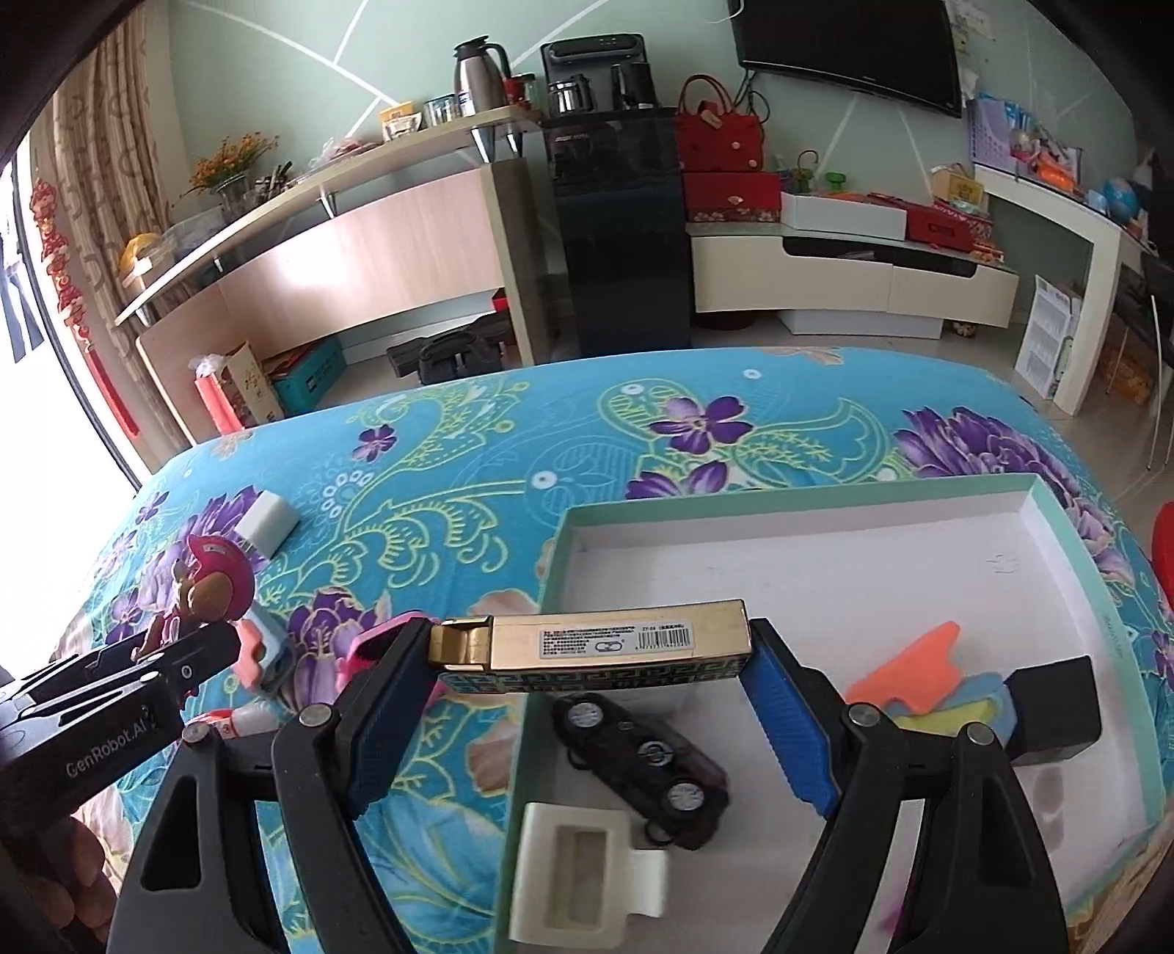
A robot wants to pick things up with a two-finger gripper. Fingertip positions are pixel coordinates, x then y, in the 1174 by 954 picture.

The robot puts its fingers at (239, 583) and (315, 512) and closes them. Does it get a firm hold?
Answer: No

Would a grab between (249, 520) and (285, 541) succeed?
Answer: Yes

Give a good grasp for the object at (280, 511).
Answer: [[230, 554], [301, 490]]

